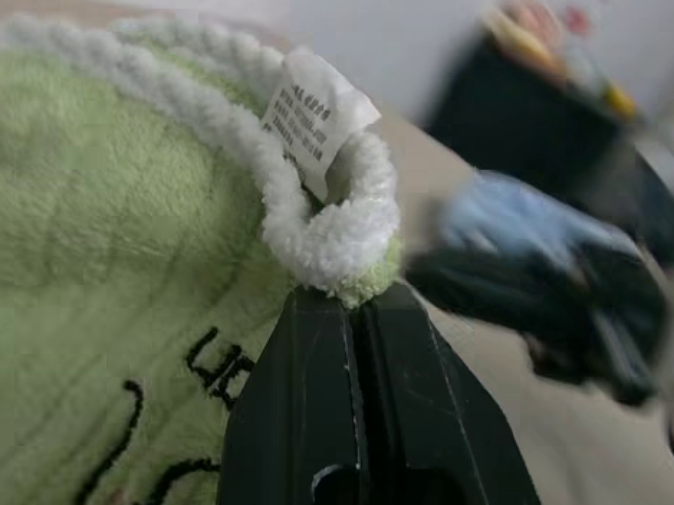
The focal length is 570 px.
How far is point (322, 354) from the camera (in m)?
0.07
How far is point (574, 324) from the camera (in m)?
0.24
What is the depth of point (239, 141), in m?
0.11
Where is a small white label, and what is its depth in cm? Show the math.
Position in the image: (318, 123)
Edges: (287, 155), (341, 73)
Span in pixels = √((341 − 287)² + (155 − 73)²) = 98 px
Real span ≈ 1.8 cm
Depth = focal length × real span / span in pixels = 570 × 1.8 / 98 = 10.5 cm
